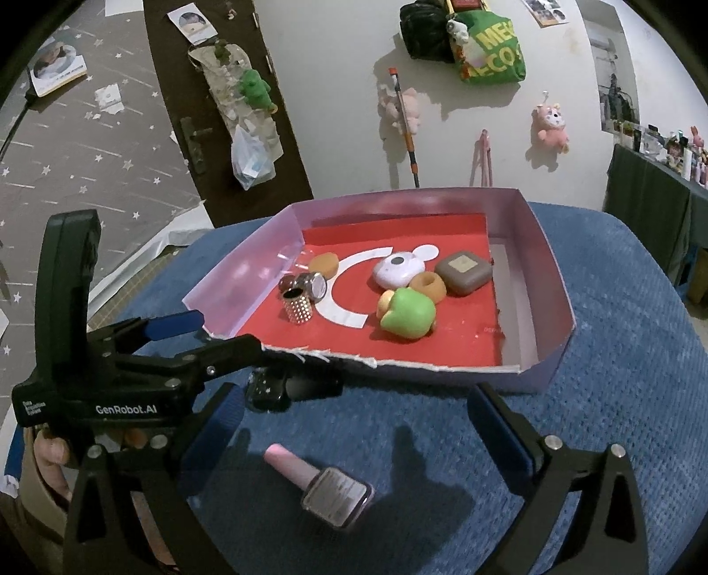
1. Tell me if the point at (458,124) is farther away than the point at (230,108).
Yes
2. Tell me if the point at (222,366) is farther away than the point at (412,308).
No
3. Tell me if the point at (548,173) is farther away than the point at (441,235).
Yes
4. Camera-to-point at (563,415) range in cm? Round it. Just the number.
13
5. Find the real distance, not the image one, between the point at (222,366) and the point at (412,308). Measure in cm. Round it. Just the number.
14
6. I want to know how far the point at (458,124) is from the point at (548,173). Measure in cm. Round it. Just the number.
54
